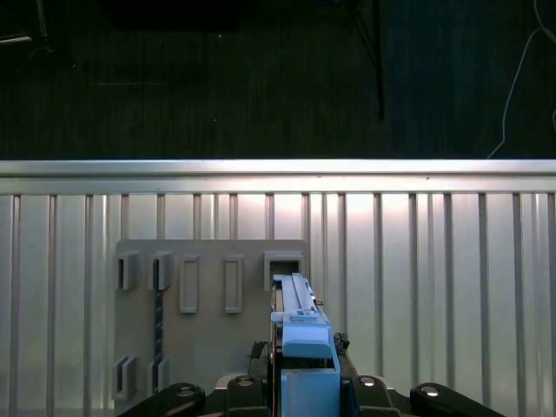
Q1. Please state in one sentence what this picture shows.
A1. The picture shows a blue and black gripper positioned over a grey board with raised fixtures on a ribbed metal surface.

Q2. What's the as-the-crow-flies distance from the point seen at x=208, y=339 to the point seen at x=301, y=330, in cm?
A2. 25.9

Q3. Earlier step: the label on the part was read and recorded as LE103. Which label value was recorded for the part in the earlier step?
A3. LE103

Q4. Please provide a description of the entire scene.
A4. A ribbed, silver metal surface occupies the lower part of the view, with a grey board bearing raised rectangular fixtures resting on it. A gripper with light blue and black parts extends in from the bottom edge. Beyond the metal surface, the background is dark, with a thin pale cable visible at the right.

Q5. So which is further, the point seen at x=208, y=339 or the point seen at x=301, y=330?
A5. point seen at x=208, y=339

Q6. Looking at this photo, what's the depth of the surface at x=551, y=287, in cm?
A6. 38.1

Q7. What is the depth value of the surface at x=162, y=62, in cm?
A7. 118.7

